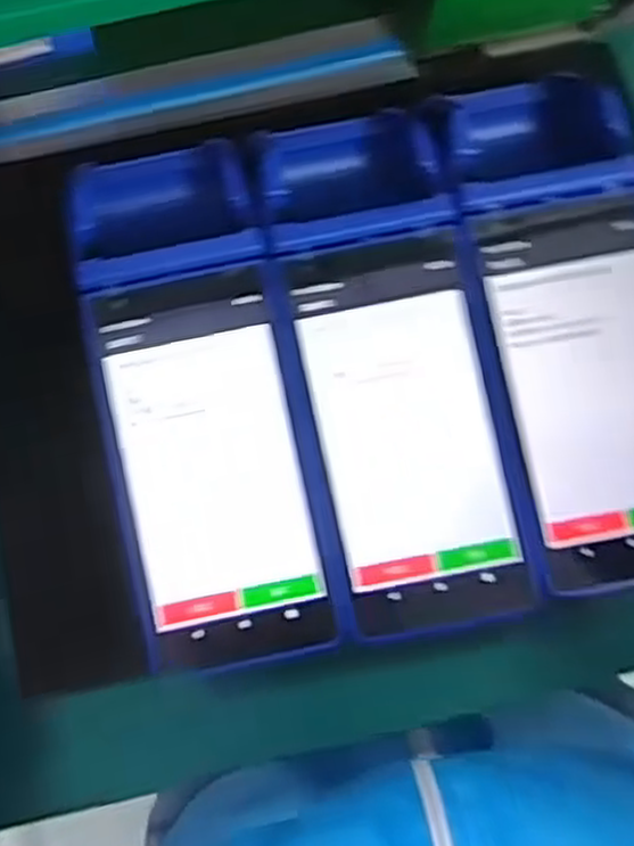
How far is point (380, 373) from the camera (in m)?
0.341
